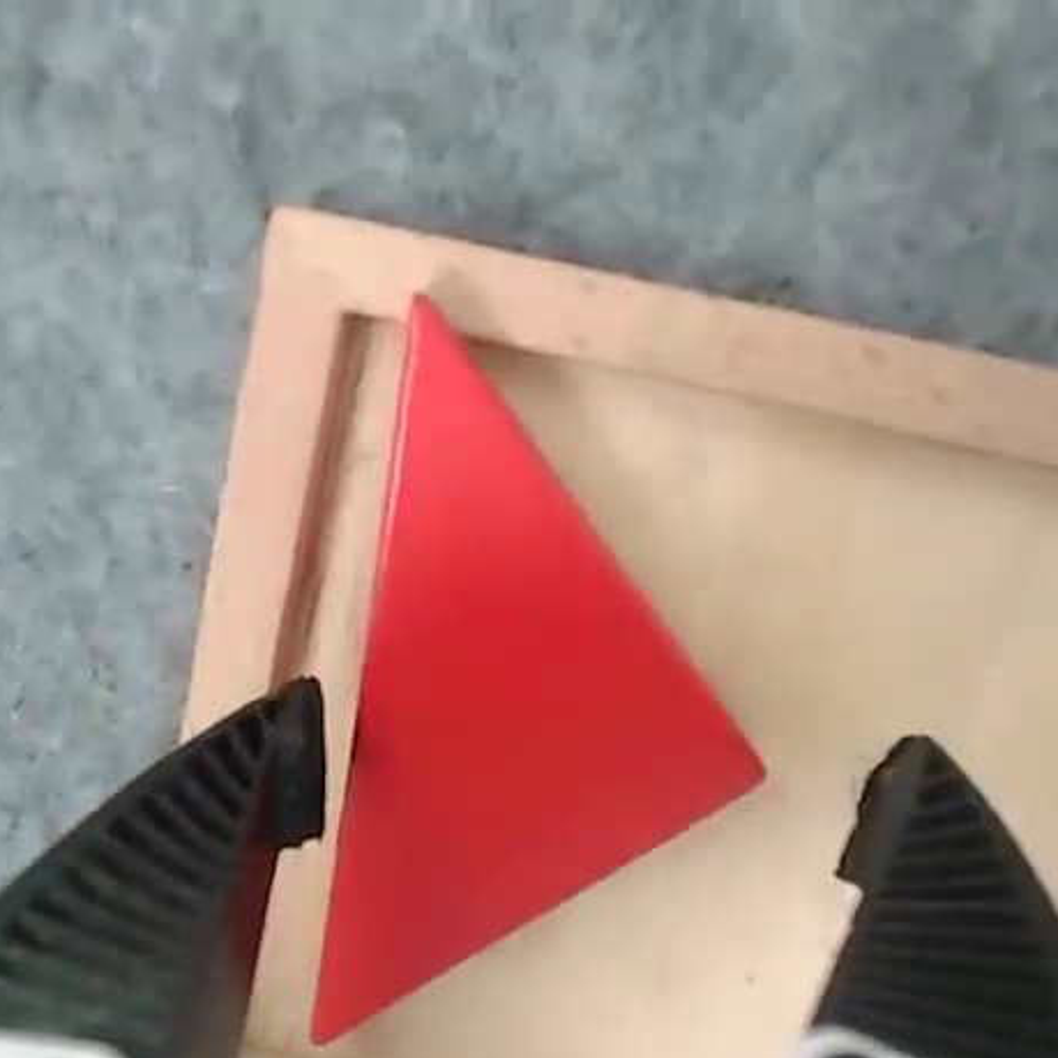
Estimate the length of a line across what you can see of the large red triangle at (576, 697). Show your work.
Real size ≈ 4.1 cm
Edges: (365, 669), (728, 718)
Size in the image = sqrt((728 - 365)^2 + (718 - 669)^2) = 366 px
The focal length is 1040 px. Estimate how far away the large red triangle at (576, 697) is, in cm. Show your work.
Distance = focal length * real size / size in the image = 1040 * 4.1 / 366 = 11.7 cm
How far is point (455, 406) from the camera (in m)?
0.106
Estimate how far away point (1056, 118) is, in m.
0.117
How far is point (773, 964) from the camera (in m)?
0.137
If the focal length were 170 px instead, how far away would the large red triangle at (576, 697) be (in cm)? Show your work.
Distance = focal length * real size / size in the image = 170 * 4.1 / 366 = 1.9 cm
